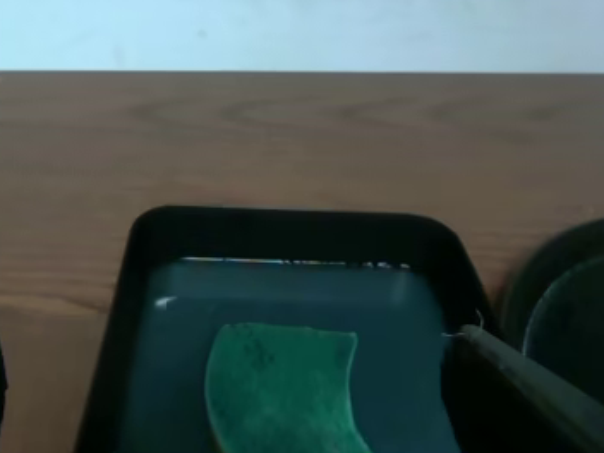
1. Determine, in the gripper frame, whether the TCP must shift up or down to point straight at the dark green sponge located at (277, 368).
Move the gripper down.
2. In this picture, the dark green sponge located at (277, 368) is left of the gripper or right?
My answer: right.
